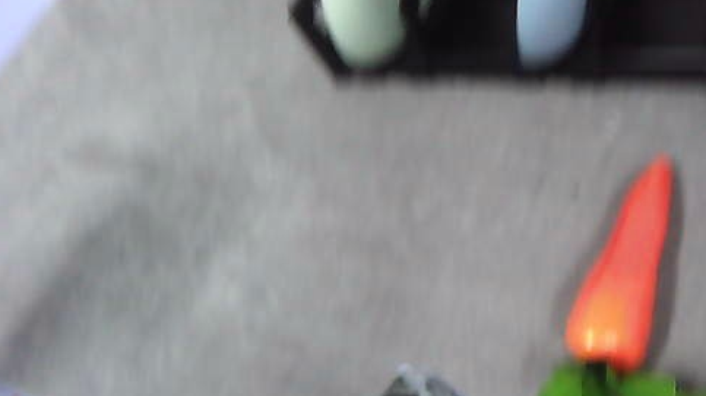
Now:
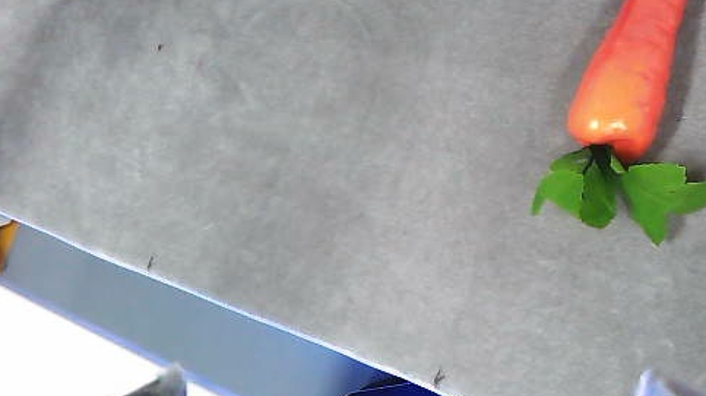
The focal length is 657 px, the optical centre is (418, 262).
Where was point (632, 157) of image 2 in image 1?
[626, 371]
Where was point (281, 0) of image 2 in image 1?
[311, 222]
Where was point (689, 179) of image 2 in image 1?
[679, 392]
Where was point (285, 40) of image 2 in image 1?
[312, 254]
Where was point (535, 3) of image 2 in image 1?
[534, 233]
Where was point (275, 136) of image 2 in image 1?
[296, 338]
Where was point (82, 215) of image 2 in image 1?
out of view
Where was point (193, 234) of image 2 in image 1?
out of view
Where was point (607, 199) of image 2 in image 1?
out of view
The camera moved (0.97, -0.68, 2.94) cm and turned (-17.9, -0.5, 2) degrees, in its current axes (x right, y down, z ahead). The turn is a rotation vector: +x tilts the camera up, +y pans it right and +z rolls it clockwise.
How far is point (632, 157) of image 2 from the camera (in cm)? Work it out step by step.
Same point in image 1: (626, 371)
Lens distortion: small
Corrected for the turn = (626, 371) rotated by (17.9, 0.5, -2) degrees = (632, 157)
Parallax in x = 632 - 632 = 0 px, too small to triangulate
Depth ~ 31.2 cm
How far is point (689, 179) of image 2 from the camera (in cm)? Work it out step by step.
Same point in image 1: (679, 392)
Lens distortion: small
Corrected for the turn = (679, 392) rotated by (17.9, 0.5, -2) degrees = (684, 176)
Parallax in x = 684 - 689 = -5 px, too small to triangulate
Depth ~ 31.6 cm
